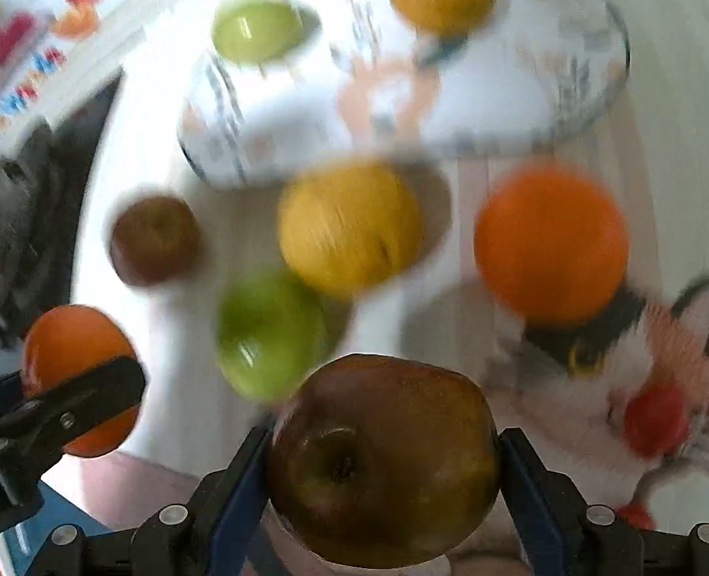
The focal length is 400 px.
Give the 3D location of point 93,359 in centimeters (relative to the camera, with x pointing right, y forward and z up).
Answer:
(-10.1, 13.1, -2.5)

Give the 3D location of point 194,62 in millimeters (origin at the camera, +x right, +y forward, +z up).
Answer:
(-152, 316, 214)

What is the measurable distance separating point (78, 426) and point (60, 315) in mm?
55

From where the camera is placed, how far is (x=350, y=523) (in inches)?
3.03

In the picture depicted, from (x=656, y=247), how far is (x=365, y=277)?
0.139m

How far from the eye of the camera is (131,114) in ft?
1.144

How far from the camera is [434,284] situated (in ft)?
0.638

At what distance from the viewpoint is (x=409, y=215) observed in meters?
0.161

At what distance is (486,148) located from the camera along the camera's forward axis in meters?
0.173

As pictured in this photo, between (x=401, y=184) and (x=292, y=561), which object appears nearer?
(x=401, y=184)

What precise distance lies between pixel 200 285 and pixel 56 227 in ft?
0.926

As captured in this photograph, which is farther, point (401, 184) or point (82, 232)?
point (82, 232)

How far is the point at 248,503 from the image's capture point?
0.268 ft

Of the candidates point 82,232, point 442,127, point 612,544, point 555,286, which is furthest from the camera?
point 82,232

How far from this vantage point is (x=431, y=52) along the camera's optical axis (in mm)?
208

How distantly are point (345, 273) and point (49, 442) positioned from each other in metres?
0.128

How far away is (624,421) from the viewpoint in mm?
146

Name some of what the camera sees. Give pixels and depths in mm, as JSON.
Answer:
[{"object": "green apple", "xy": [271, 339], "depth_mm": 174}, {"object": "small green fruit", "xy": [256, 29], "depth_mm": 215}, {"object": "large yellow lemon", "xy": [352, 229], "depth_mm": 155}, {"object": "small red apple", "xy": [154, 238], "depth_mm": 218}, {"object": "printed calico cat", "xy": [642, 369], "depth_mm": 147}, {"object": "white patterned oval tray", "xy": [518, 101], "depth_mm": 180}]
